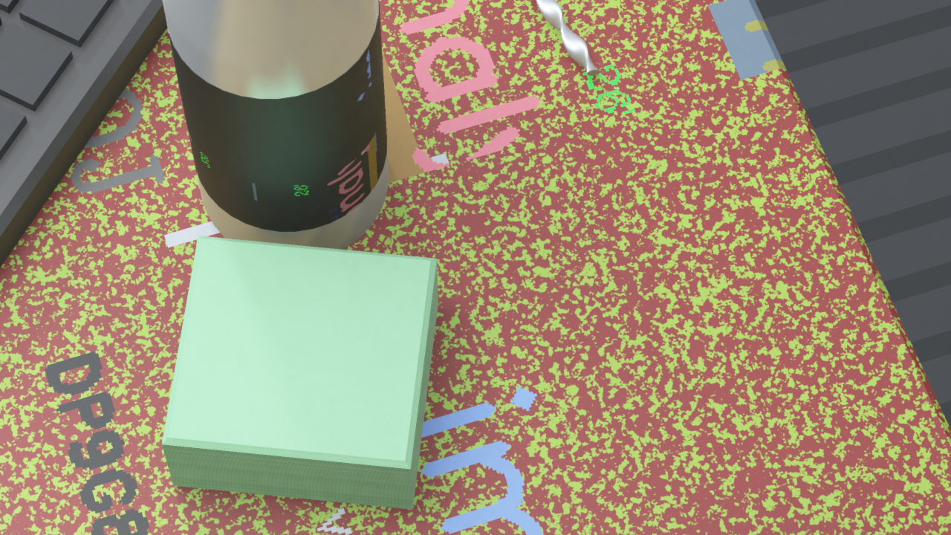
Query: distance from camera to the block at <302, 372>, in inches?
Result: 20.4 inches
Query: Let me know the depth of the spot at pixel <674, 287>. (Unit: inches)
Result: 21.8 inches
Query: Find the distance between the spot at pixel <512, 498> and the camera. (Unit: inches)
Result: 20.9 inches
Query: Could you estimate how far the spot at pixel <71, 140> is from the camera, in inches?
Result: 22.0 inches
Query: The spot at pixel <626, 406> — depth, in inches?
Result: 21.3 inches
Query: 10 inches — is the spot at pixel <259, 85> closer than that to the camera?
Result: no
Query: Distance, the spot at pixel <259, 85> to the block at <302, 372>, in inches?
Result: 2.5 inches
